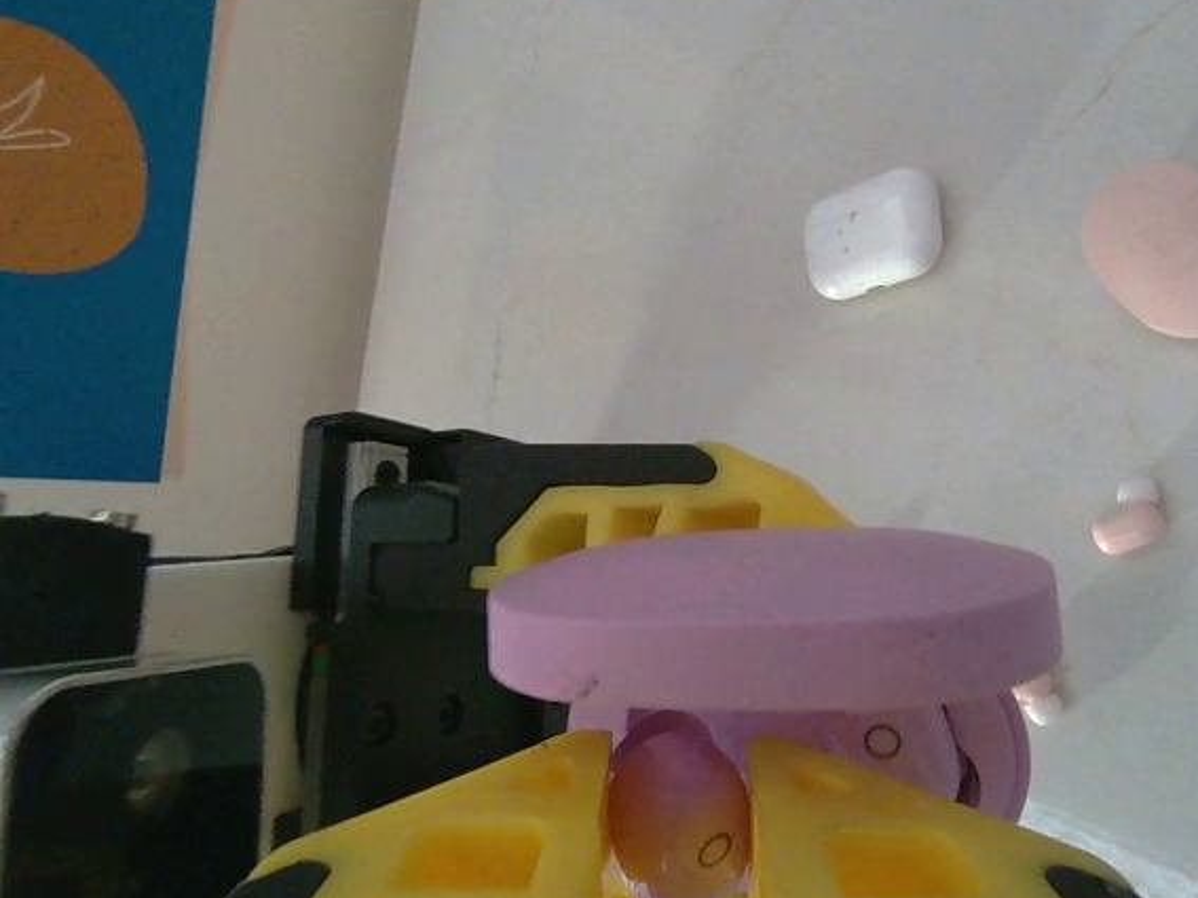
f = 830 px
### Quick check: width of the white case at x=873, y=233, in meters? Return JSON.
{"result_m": 0.056}

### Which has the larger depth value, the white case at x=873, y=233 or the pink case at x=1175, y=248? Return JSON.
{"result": "white case"}

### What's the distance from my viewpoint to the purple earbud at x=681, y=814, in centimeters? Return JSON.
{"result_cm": 8.3}

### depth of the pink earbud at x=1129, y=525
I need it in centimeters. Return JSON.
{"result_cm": 26.9}

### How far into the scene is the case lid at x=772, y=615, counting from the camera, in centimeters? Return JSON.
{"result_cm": 6.9}

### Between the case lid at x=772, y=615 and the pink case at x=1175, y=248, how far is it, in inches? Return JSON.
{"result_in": 9.7}

